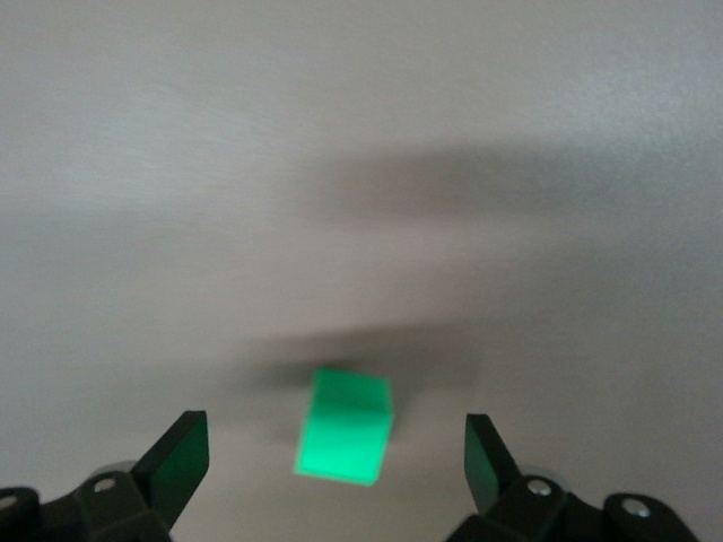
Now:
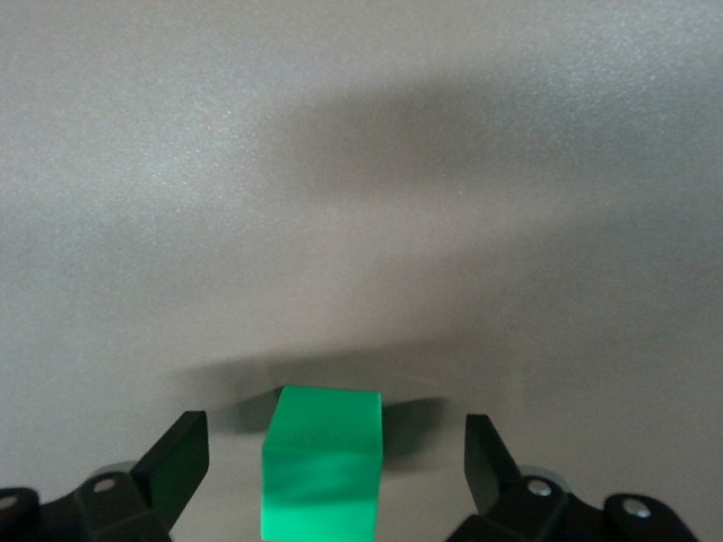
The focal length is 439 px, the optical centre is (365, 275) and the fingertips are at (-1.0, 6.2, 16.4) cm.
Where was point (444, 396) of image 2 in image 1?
[447, 370]
